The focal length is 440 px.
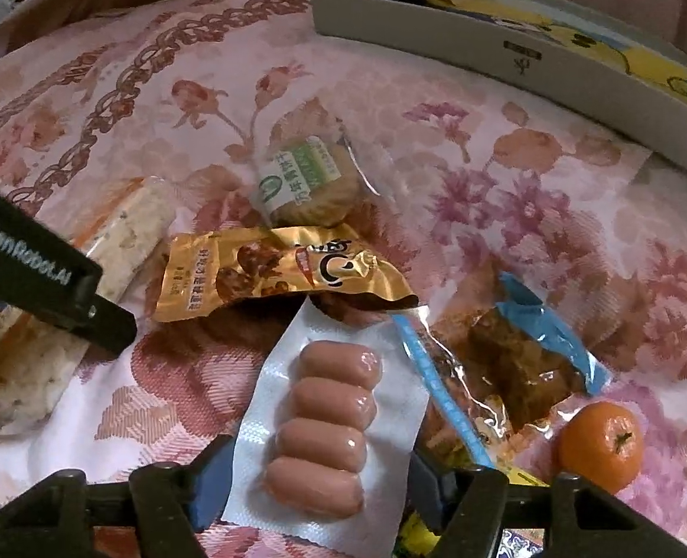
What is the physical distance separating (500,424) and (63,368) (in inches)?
6.85

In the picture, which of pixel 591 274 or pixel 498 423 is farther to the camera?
pixel 591 274

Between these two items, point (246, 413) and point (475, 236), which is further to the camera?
point (475, 236)

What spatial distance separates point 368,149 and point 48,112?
0.299 meters

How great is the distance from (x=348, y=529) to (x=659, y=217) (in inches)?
8.13

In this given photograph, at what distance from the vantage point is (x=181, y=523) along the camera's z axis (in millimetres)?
63

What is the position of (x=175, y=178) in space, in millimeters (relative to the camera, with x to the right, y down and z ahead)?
(-97, -62, 243)

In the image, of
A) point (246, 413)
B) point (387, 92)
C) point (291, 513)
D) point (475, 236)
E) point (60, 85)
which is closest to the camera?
point (291, 513)

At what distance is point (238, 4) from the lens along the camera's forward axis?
13.89 inches

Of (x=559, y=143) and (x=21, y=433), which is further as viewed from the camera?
(x=559, y=143)

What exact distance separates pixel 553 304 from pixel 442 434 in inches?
3.46

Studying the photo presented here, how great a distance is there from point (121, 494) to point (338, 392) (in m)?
0.080

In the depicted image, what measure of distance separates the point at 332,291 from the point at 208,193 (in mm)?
105

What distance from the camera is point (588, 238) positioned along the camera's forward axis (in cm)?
18.5

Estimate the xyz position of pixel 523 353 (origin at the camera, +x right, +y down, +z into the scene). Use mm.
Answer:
(72, 28, 164)

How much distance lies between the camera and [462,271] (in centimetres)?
20.5

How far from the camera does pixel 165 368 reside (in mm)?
169

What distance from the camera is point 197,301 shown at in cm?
17.4

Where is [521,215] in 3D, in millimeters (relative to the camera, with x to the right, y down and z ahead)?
(85, -32, 198)

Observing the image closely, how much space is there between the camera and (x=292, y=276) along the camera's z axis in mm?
181

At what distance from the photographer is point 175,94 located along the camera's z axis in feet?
0.882

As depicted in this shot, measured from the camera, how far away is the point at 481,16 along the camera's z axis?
0.366 meters

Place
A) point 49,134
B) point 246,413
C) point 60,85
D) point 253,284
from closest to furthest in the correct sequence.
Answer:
point 246,413 → point 253,284 → point 49,134 → point 60,85
